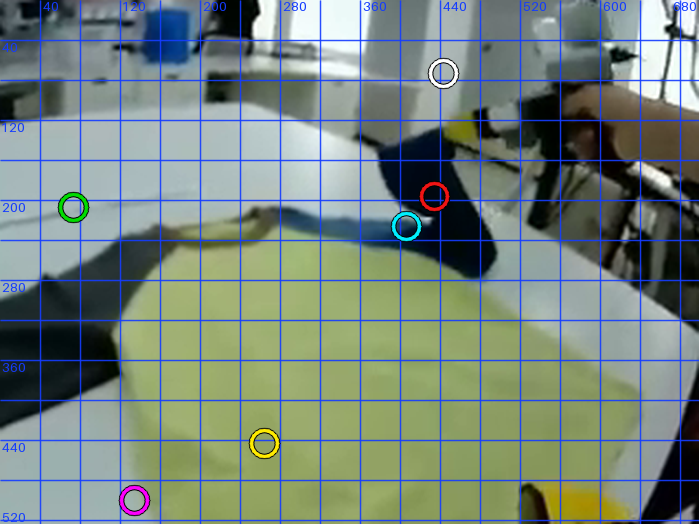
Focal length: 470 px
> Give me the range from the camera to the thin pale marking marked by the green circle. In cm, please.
46
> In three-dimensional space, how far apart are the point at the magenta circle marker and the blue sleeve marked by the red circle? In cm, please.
38
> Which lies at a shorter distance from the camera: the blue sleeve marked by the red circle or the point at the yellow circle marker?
point at the yellow circle marker
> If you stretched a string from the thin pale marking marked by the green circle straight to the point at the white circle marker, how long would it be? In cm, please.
439
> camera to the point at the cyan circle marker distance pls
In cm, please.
56
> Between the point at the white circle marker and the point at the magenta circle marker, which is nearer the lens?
point at the magenta circle marker
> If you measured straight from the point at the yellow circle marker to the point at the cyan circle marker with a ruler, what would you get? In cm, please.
37
